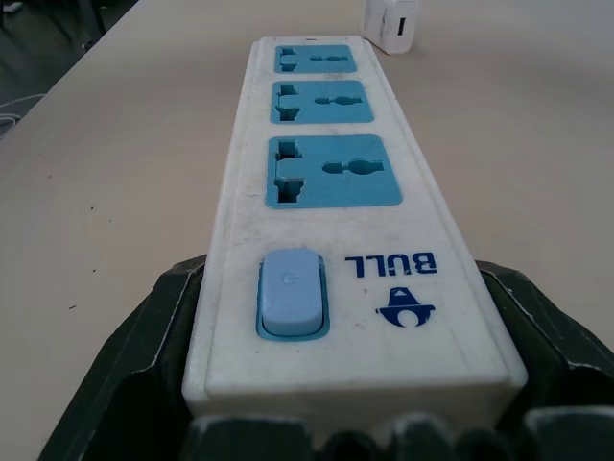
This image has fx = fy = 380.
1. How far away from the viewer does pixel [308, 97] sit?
13.5 centimetres
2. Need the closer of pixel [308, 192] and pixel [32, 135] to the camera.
Pixel [308, 192]
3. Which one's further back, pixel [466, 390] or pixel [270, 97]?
Pixel [270, 97]
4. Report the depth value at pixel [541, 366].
6.1 centimetres
